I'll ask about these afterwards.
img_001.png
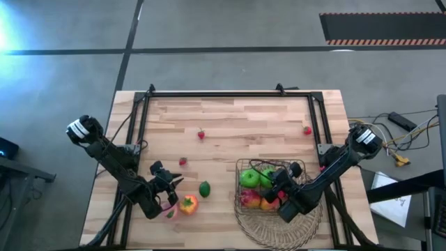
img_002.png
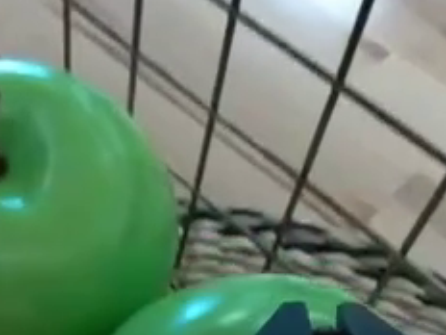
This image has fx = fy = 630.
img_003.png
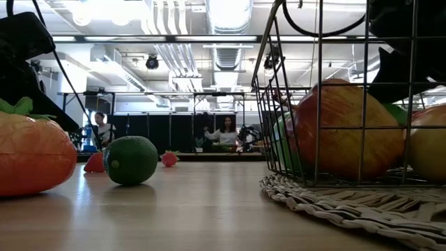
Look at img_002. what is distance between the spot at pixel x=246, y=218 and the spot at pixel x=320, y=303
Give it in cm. 11.0cm
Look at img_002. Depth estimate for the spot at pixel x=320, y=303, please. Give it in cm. 11.3cm
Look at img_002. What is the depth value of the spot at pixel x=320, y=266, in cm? 20.8cm
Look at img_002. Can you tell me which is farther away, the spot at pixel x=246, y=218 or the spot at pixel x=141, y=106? the spot at pixel x=141, y=106
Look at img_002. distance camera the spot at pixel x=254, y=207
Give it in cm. 22.8cm
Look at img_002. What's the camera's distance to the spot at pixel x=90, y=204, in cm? 14.0cm
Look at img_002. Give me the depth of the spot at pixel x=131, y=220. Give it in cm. 14.3cm
